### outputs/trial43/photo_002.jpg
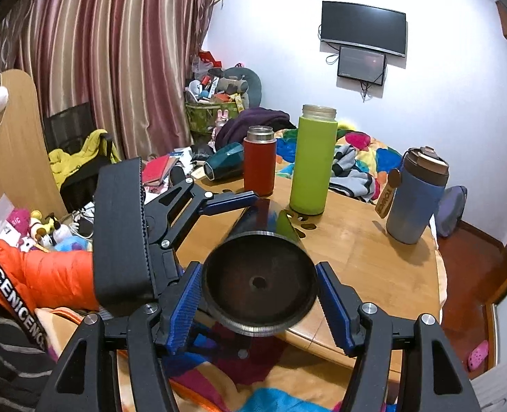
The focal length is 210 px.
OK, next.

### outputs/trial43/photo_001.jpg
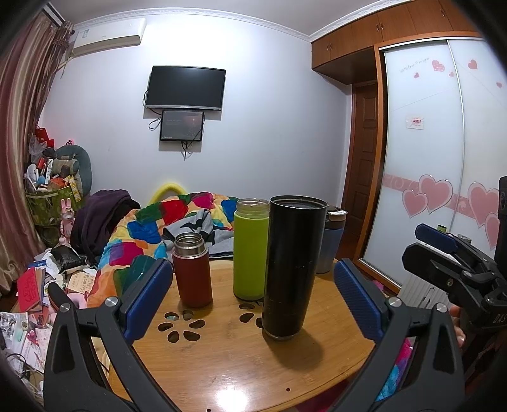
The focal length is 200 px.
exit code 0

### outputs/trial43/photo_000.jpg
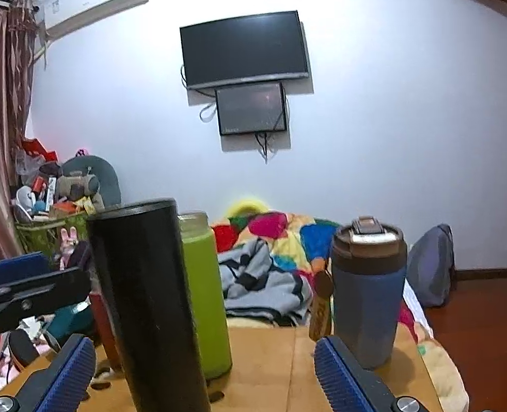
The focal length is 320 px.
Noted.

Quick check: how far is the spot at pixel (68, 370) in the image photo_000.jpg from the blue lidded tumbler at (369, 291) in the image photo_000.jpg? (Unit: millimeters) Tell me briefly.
Straight line: 271 millimetres.
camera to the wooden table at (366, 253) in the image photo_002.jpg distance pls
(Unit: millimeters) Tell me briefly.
280 millimetres, roughly.
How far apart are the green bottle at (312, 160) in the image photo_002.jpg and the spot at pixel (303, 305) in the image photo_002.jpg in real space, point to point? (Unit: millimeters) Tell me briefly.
257 millimetres
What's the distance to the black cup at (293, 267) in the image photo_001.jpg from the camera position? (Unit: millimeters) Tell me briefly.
Its depth is about 196 millimetres.
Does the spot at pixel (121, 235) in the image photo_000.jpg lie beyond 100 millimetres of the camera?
Yep.
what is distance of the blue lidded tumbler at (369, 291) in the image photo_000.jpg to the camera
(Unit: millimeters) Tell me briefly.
285 millimetres, roughly.
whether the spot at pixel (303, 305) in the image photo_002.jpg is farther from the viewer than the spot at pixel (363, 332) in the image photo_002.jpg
Yep.
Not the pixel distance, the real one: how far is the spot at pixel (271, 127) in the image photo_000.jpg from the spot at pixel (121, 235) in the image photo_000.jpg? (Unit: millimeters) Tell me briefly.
1736 millimetres
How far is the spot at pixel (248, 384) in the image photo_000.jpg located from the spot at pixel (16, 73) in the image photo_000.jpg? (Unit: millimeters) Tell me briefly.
~2593 millimetres
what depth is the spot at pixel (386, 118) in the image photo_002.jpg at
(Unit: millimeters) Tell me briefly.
1465 millimetres or so.
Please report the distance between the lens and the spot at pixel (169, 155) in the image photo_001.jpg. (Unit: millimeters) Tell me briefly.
About 1697 millimetres from the camera.
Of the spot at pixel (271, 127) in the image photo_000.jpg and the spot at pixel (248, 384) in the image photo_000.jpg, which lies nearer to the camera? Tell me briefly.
The spot at pixel (248, 384) in the image photo_000.jpg, I think.
